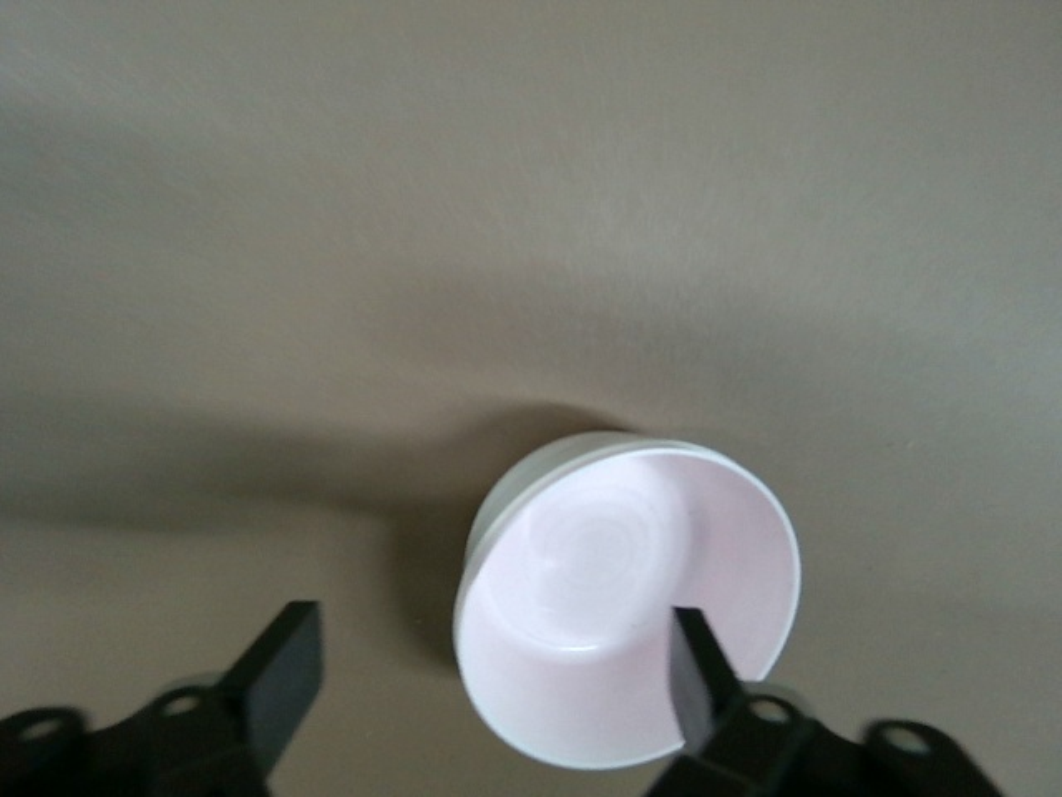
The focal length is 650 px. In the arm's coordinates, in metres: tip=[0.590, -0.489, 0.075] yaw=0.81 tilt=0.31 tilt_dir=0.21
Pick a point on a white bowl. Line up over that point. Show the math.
White bowl: at (498, 507)
Spot straight below the gripper: (464, 554)
Error right in the picture ≈ 0.010 m
Error up in the picture ≈ 0.020 m
Picture right, in the arm's axes = (cos(yaw), sin(yaw)) = (cos(0.81), sin(0.81)) = (0.689, 0.724)
Picture up, in the arm's axes = (-sin(yaw), cos(yaw)) = (-0.724, 0.689)
Move = error right × picture right + error up × picture up = 0.010 × (0.689, 0.724) + 0.020 × (-0.724, 0.689) = (-0.008, 0.021) m
New position = tip + move = (0.590, -0.489) + (-0.008, 0.021) = (0.582, -0.468) m
Length of the move = √((-0.008)² + 0.021²) = 0.022 m
Lined up to begin with (within 0.02 m)? 0.022 ≥ 0.02, so no
